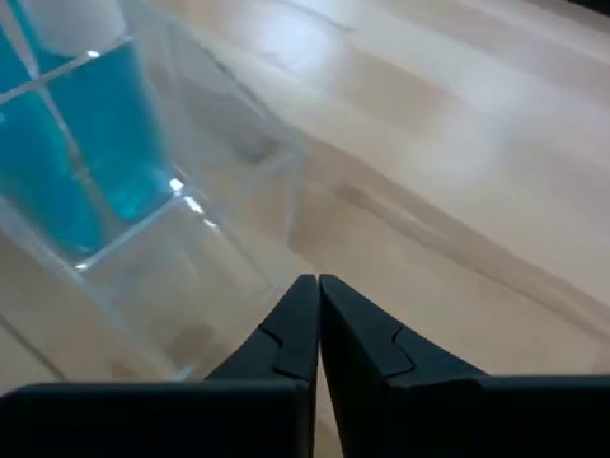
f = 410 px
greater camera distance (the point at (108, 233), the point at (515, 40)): the point at (515, 40)
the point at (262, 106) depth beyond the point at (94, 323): 6.3 centimetres
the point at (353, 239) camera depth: 17.6 centimetres
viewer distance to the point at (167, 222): 16.6 centimetres
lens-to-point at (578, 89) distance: 24.4 centimetres
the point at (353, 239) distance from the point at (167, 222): 7.8 centimetres
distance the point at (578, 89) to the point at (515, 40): 4.9 centimetres
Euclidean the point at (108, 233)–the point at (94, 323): 3.5 centimetres
